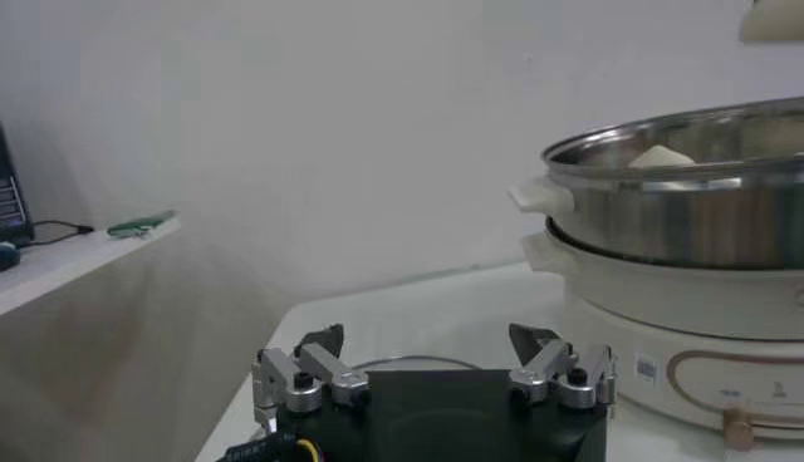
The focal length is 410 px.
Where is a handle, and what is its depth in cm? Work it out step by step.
Position in the image: (540, 196)
Endpoints: (510, 195), (572, 195)
Size in the image = 572 − 510 = 62 px
Physical size ≈ 5.7 cm
Distance = focal length × physical size ÷ size in the image = 410 × 5.7 ÷ 62 = 37.7 cm
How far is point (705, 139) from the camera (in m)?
0.455
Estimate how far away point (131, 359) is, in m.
0.797
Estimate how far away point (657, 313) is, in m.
0.310
